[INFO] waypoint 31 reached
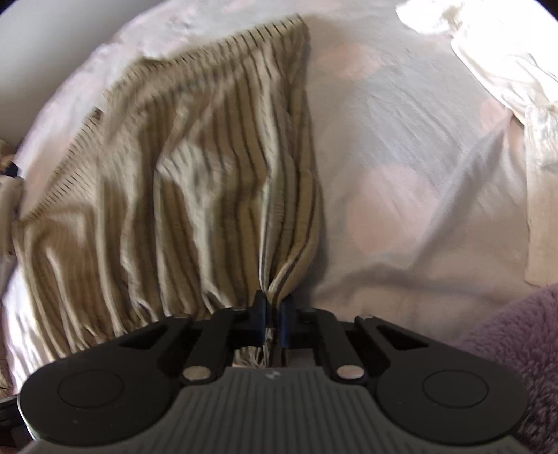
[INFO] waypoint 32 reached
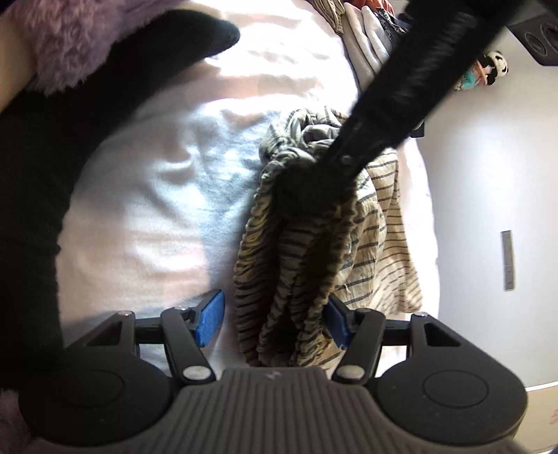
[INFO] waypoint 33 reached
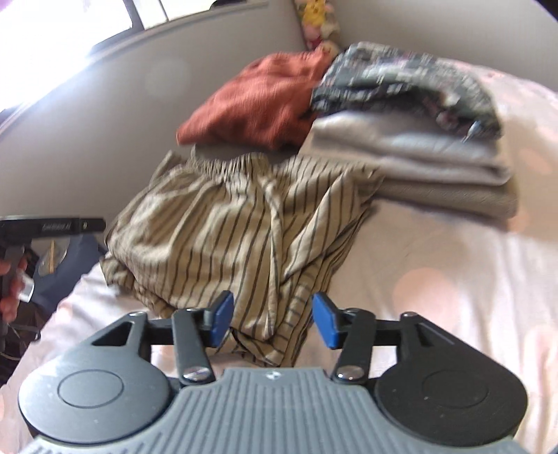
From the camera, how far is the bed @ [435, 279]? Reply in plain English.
The bed @ [435, 279] has a depth from the camera of 21.0 cm.
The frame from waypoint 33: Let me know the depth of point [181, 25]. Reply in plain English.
The estimated depth of point [181, 25] from the camera is 88.5 cm.
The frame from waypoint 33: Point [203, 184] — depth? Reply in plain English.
Point [203, 184] is at a depth of 30.1 cm.
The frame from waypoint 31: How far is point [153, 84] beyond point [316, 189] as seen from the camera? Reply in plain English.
The difference in camera distance, point [153, 84] minus point [316, 189], is 11.9 cm.
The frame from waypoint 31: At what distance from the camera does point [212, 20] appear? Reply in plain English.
The camera's distance to point [212, 20] comes out to 36.1 cm.
